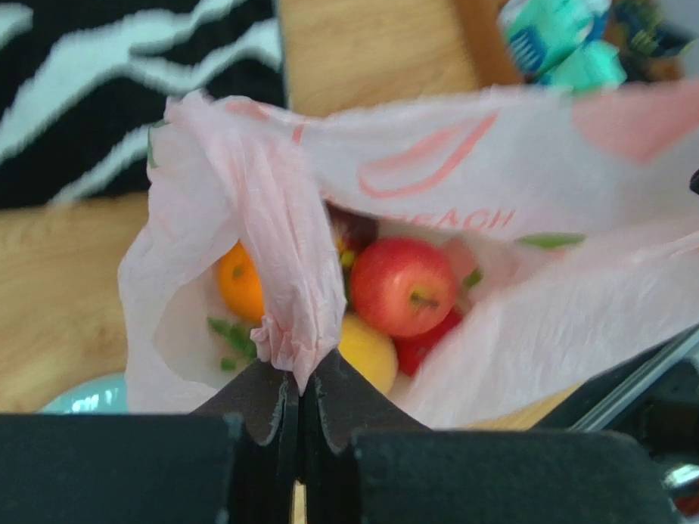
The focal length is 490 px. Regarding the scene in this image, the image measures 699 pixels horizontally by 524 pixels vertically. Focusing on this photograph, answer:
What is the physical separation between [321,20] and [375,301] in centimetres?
31.9

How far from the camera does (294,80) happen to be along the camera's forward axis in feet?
1.572

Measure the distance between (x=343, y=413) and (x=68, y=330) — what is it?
0.358 meters

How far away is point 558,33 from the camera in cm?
50.6

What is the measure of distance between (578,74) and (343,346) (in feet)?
1.187

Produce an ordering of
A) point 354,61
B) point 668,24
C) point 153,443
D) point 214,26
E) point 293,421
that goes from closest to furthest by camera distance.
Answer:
point 153,443
point 293,421
point 214,26
point 354,61
point 668,24

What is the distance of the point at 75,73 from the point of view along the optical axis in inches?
14.08

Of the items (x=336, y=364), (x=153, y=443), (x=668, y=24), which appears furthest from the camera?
(x=668, y=24)

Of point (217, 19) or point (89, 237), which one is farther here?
point (217, 19)

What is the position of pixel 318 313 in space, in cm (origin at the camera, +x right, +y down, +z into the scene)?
(-0.7, 1.2, 11.5)

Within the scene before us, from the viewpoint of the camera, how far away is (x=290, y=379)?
9.5 centimetres

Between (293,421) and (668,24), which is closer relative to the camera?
(293,421)

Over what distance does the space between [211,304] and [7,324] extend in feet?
0.506

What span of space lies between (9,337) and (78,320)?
0.161 ft

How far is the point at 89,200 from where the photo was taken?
1.264 ft

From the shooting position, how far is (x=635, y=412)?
0.542 metres

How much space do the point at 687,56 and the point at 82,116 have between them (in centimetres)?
70.6

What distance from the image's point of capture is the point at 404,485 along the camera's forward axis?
31 mm

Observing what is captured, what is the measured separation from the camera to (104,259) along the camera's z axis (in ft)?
1.251

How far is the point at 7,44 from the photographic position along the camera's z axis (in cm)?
34.7

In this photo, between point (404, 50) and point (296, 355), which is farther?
point (404, 50)

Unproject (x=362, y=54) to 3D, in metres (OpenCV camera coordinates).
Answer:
(0.013, -0.216, 0.516)

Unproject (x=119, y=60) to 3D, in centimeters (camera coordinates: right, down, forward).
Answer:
(-18.2, -16.0, 37.2)
